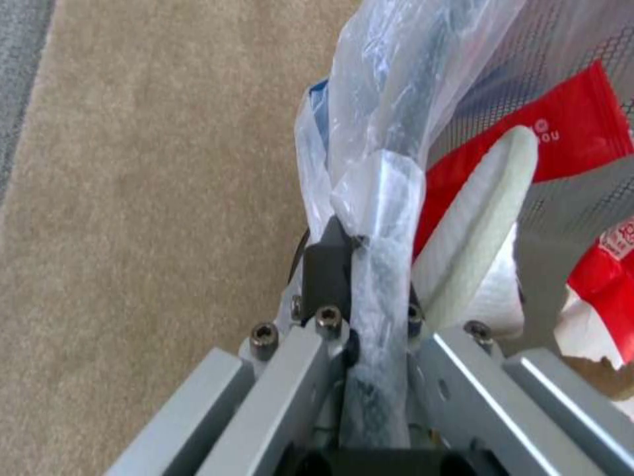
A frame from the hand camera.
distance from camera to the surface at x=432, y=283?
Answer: Around 142mm
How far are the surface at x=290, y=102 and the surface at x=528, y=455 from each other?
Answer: Around 478mm
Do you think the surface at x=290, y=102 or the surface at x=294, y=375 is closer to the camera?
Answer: The surface at x=294, y=375
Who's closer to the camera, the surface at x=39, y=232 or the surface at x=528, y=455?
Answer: The surface at x=528, y=455
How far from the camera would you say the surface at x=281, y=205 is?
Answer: Around 465mm
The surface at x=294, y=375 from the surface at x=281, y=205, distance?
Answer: Around 393mm
